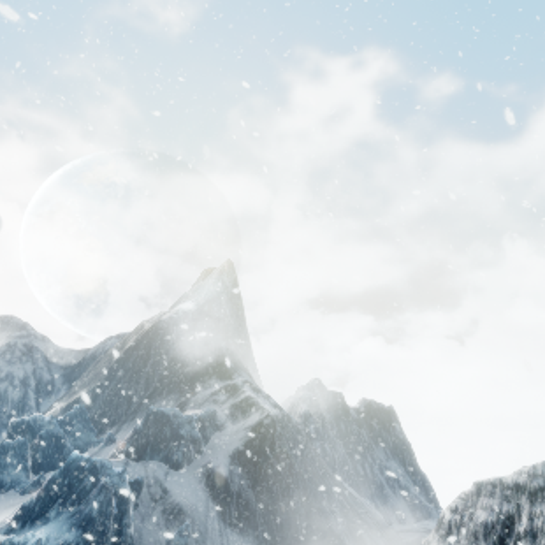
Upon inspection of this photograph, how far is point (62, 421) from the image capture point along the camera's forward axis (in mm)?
53612

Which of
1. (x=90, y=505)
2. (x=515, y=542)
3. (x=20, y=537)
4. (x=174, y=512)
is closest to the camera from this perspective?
(x=515, y=542)

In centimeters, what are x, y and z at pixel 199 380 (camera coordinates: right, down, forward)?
(-734, 1144, 5828)

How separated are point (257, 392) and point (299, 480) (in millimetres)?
13744

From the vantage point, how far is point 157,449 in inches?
1695

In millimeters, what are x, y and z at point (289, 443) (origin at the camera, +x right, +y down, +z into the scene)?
(1407, 13762, 44643)

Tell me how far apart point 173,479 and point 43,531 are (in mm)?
10233

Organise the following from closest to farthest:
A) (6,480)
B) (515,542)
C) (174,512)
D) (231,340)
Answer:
(515,542)
(174,512)
(6,480)
(231,340)

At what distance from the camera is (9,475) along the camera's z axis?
4523 cm

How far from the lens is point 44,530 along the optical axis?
32.1 metres

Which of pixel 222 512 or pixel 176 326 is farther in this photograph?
pixel 176 326

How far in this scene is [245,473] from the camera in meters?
41.8

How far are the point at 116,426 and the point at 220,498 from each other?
19701 mm

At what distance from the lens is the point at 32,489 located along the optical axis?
43.1 metres

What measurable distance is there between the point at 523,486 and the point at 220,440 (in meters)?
29.3

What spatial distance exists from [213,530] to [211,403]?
1660 centimetres

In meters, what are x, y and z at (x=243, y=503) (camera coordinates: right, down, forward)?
(-1.90, 16.12, 39.25)

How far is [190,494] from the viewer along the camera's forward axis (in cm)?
3886

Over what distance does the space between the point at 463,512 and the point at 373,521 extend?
1144 inches

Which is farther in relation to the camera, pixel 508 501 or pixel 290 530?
pixel 290 530

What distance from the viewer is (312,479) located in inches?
1700

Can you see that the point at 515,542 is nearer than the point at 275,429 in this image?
Yes

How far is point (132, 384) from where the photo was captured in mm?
59734
